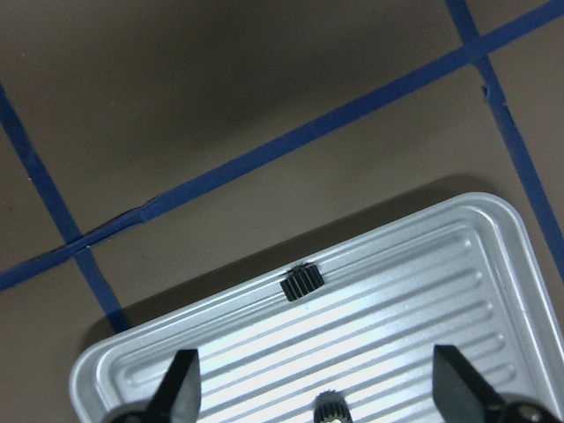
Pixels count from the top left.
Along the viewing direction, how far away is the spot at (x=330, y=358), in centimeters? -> roughly 22.6 cm
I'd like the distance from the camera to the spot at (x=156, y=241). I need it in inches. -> roughly 8.8 in
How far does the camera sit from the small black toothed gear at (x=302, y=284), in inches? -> roughly 8.5 in
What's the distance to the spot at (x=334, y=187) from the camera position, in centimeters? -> roughly 22.2 cm
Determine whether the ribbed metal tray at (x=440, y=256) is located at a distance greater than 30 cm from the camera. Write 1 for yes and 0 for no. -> 0
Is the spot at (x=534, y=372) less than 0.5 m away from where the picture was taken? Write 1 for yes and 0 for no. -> 1
